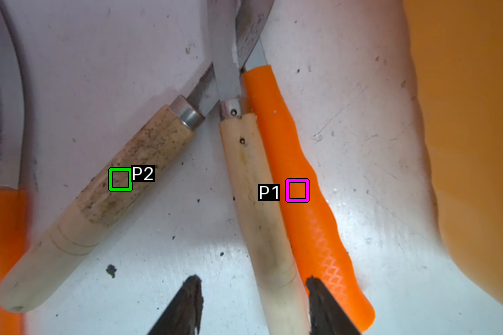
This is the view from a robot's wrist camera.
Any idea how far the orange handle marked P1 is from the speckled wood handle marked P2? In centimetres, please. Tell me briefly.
Approximately 9.1 cm.
